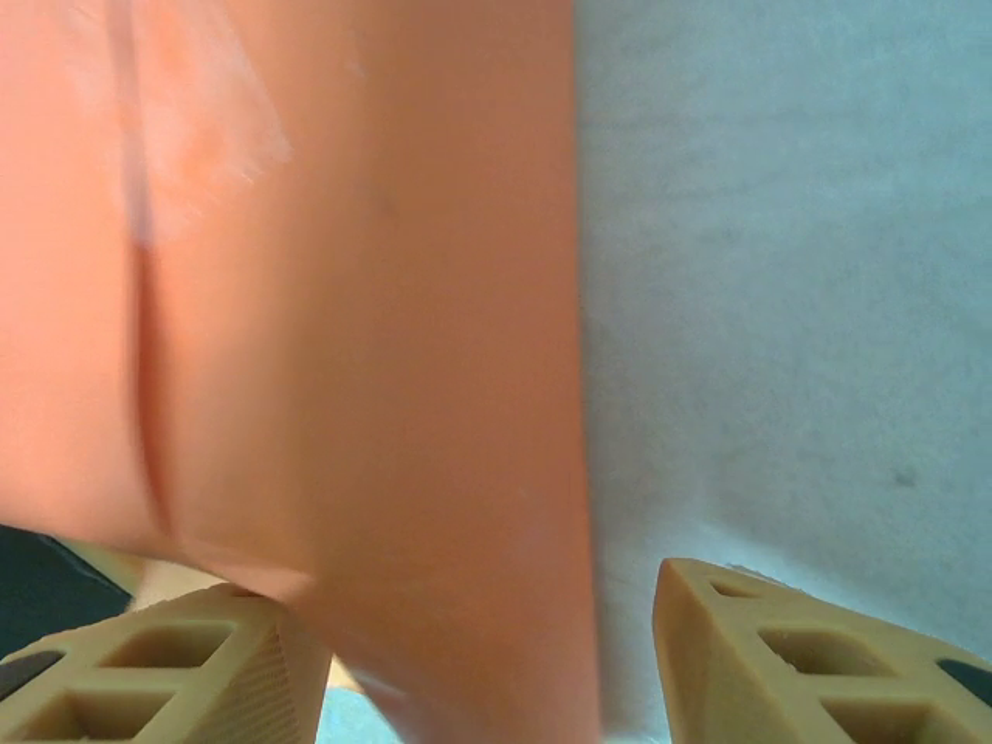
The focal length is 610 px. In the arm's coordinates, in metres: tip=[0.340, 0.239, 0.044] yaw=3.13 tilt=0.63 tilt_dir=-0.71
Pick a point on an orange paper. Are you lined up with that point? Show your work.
Orange paper: at (312, 399)
Where the gripper would land if it went straight down: (547, 549)
Error right in the image ≈ -0.025 m
Error up in the image ≈ 0.030 m
Image right, in the arm's axes = (cos(yaw), sin(yaw)) = (cos(3.13), sin(3.13)) = (-1.000, 0.012)
Image up, in the arm's axes = (-sin(yaw), cos(yaw)) = (-0.012, -1.000)
Move = error right × image right + error up × image up = -0.025 × (-1.000, 0.012) + 0.030 × (-0.012, -1.000) = (0.025, -0.030) m
Goal = tip + move = (0.340, 0.239) + (0.025, -0.030) = (0.365, 0.209) m
Length of the move = √(0.025² + (-0.030)²) = 0.039 m
Lined up (within 0.02 m)? 0.039 ≥ 0.02, so no
